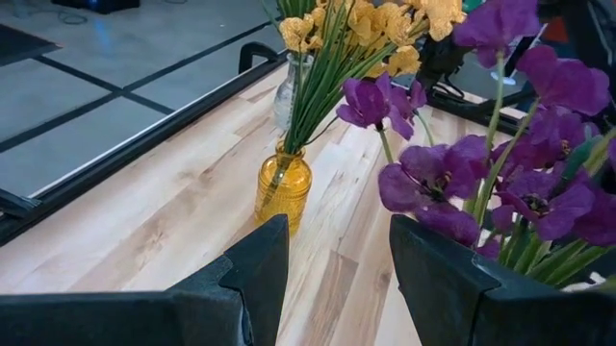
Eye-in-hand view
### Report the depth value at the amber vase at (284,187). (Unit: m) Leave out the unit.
0.358

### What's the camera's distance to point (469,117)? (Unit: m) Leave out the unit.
0.783

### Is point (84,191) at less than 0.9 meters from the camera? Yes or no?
yes

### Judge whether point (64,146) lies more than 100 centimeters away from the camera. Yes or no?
yes

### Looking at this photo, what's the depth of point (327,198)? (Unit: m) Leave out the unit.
0.476

